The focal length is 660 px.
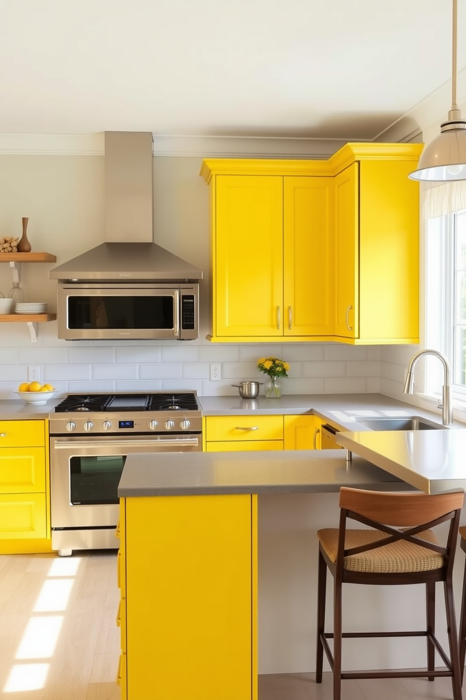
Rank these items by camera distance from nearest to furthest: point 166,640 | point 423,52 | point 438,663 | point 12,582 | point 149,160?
point 166,640 → point 438,663 → point 423,52 → point 12,582 → point 149,160

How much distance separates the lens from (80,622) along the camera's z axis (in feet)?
10.1

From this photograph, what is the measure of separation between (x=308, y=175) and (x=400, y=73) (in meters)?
1.01

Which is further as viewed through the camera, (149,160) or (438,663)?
(149,160)

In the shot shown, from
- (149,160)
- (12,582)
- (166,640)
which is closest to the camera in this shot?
(166,640)

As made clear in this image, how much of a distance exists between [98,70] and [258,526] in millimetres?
2243

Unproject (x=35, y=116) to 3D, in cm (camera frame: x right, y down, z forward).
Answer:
(-117, -138, 391)

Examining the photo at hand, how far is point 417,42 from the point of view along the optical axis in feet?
9.33

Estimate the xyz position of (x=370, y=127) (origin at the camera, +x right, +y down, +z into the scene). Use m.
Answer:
(0.87, -1.40, 4.16)

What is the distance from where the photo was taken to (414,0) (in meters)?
2.45

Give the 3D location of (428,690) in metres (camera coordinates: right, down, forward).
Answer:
(0.70, 1.21, 2.36)

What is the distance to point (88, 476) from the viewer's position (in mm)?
3875

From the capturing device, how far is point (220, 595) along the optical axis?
2043mm

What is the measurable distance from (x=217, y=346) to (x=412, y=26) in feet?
7.81

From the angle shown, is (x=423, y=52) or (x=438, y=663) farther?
(x=423, y=52)

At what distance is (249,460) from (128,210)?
2439 millimetres

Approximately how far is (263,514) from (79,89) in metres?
2.39

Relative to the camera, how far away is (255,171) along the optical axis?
160 inches

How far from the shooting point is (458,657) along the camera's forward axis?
200 centimetres

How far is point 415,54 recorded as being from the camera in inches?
118

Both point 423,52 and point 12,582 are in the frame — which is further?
point 12,582

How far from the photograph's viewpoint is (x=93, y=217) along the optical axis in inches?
173

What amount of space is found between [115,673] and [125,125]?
3.06 m
